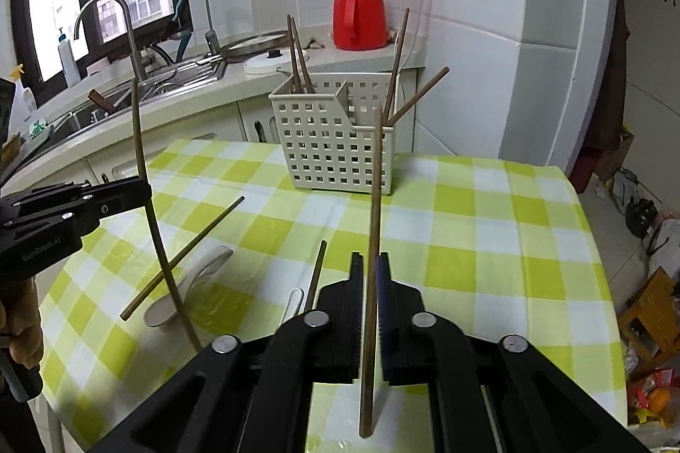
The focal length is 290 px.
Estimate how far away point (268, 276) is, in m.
0.30
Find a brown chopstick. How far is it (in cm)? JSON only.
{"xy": [407, 106], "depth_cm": 28.3}
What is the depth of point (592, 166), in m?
0.63
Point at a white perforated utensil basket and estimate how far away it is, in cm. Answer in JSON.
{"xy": [325, 129], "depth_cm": 33.9}
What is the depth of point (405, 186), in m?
0.41
